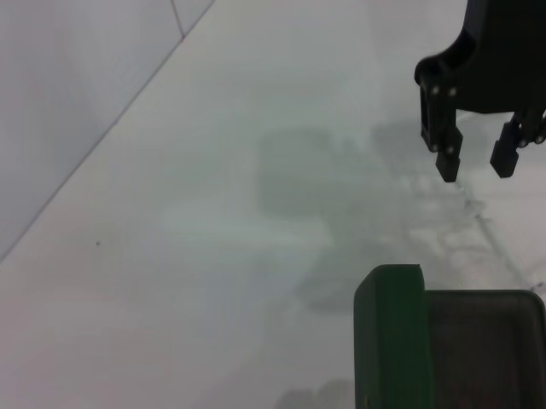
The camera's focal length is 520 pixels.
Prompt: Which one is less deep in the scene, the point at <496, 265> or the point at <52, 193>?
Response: From the camera's viewpoint, the closer of the point at <496, 265> and the point at <52, 193> is the point at <496, 265>.

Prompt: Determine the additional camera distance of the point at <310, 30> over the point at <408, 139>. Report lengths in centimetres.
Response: Seen from the camera, the point at <310, 30> lies further off than the point at <408, 139> by about 12.2 cm.

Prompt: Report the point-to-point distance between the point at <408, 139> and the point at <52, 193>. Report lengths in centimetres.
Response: Between the point at <408, 139> and the point at <52, 193>, the distance is 32.2 cm.

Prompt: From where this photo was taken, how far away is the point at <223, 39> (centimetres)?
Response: The distance from the camera to the point at <223, 39> is 59.5 cm.

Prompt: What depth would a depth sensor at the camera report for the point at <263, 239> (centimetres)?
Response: The depth of the point at <263, 239> is 41.3 cm.

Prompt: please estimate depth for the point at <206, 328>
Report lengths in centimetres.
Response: Seen from the camera, the point at <206, 328> lies at a depth of 37.3 cm.

